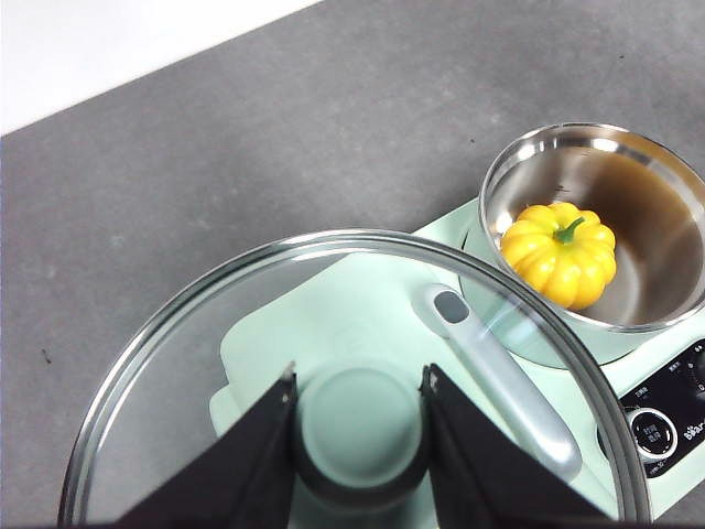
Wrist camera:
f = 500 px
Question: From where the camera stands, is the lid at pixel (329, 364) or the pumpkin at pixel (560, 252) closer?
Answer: lid

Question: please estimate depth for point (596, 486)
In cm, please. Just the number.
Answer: 29.8

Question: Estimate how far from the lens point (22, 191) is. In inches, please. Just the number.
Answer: 20.2

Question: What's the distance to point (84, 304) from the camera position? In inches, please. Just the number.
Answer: 17.8

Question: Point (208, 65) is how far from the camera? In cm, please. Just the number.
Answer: 59.4

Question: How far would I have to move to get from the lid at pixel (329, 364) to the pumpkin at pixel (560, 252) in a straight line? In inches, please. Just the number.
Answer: 10.8

